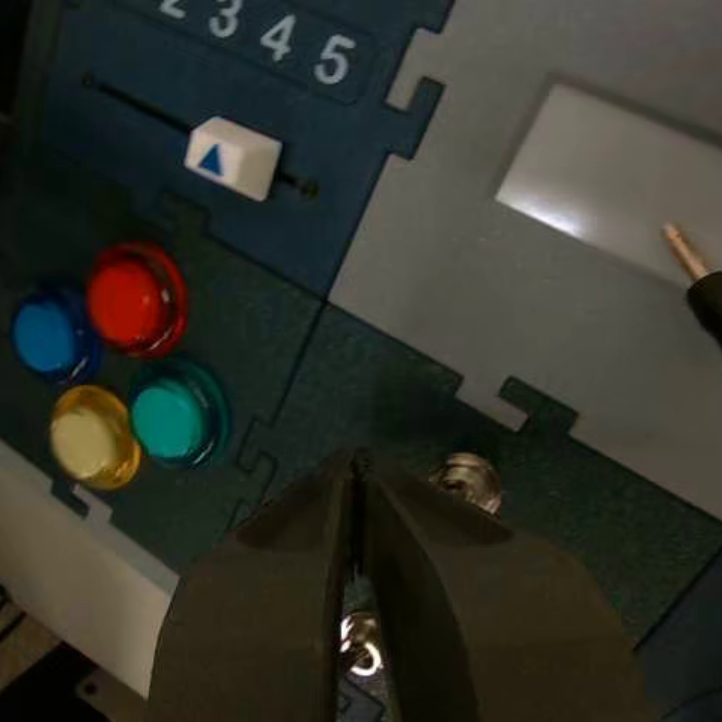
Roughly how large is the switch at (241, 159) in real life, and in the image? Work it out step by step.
True span ~ 2.0 cm
Opposite edges: (190, 138), (274, 173)
Span in the image = sqrt((274 - 190)**2 + (173 - 138)**2) = 91 px
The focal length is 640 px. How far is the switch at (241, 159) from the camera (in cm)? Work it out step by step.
Depth = focal length * true span / span in the image = 640 * 2.0 / 91 = 14.1 cm
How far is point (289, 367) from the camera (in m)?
0.161
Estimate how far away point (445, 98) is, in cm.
13.2
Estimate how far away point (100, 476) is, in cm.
18.9
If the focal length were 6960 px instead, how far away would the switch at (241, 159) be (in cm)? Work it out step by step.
Depth = focal length * true span / span in the image = 6960 * 2.0 / 91 = 153.0 cm
